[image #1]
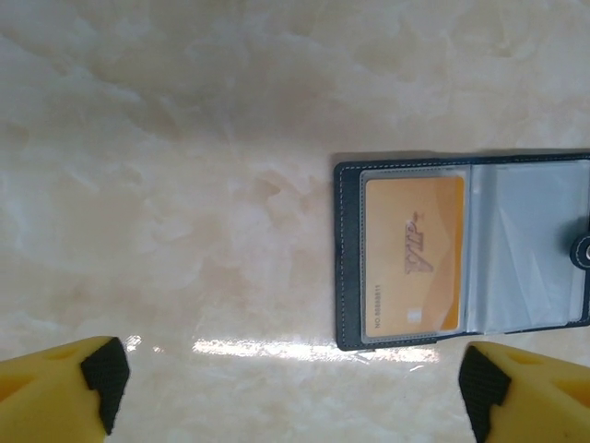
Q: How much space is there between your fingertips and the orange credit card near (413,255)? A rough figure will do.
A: approx. 12 cm
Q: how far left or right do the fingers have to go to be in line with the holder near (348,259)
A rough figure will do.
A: right 3 cm
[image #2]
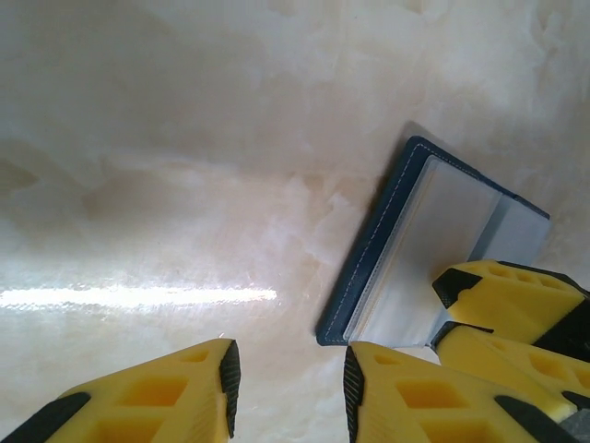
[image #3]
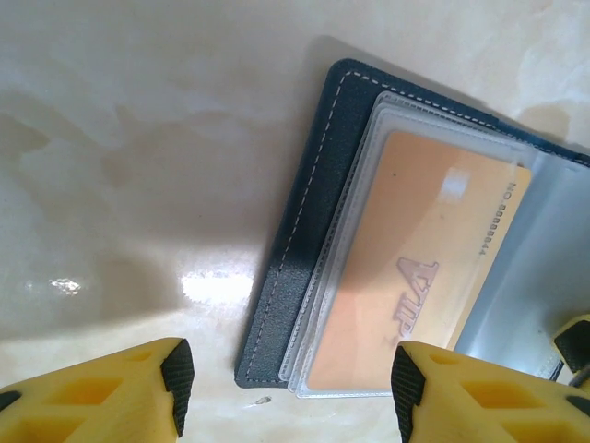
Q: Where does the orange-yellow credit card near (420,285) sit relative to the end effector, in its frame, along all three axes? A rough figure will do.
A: right 4 cm, up 0 cm, forward 3 cm
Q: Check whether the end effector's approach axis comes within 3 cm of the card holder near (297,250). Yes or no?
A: yes
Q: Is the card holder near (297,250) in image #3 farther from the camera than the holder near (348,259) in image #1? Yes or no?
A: no
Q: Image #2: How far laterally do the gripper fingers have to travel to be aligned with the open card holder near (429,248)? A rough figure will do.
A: right 7 cm
